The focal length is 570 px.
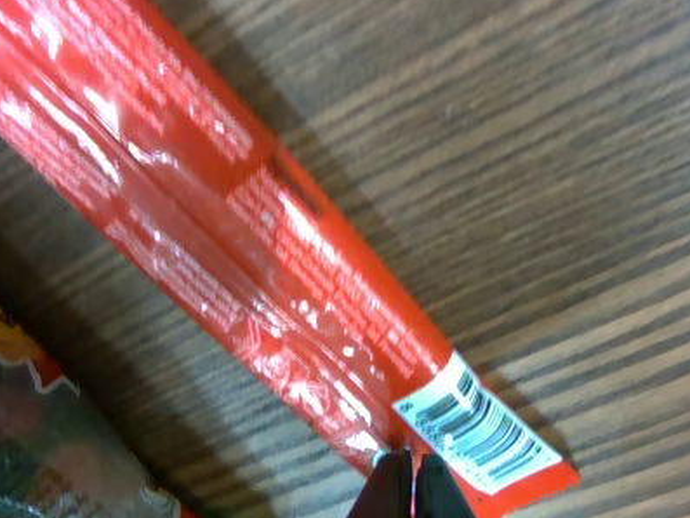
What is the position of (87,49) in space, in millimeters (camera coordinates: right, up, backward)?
(-32, 26, -75)

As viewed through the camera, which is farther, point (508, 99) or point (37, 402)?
point (37, 402)

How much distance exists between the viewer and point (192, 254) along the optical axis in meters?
0.086

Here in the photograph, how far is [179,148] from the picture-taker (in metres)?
0.079

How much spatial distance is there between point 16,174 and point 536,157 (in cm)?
8.4

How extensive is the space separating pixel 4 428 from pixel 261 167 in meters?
0.063

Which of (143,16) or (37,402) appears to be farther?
(37,402)

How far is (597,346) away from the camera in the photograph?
0.093m

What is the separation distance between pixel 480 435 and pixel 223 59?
0.239 ft

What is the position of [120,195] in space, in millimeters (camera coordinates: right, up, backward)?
(-31, 9, -83)

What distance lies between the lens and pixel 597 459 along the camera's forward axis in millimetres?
103

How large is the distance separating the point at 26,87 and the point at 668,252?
94mm

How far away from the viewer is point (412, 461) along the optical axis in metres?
0.100

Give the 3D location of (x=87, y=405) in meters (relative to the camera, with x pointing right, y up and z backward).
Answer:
(-0.048, -0.028, -0.112)

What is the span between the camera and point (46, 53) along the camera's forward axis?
0.075 m

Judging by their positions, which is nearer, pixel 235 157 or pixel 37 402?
pixel 235 157

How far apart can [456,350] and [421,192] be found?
2.9 centimetres

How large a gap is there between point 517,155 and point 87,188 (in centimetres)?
6.2

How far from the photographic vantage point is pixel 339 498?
11.8 centimetres

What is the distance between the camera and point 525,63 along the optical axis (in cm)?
7.7

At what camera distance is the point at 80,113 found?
0.078m
